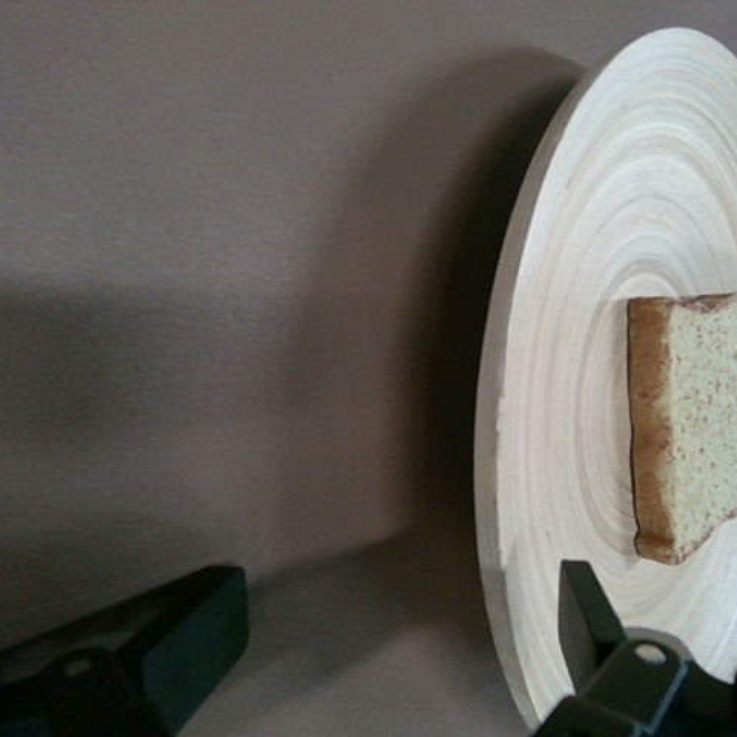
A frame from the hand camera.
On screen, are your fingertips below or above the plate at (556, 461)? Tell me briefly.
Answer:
In the 2D image, the fingertips are below the plate at (556, 461).
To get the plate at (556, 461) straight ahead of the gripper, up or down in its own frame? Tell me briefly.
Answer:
Move up.
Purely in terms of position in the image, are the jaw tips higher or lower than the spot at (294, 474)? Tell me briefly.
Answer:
The jaw tips are lower in the image.
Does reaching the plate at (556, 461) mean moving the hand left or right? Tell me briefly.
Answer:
The answer is right.
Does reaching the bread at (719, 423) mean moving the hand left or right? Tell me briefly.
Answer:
The answer is right.
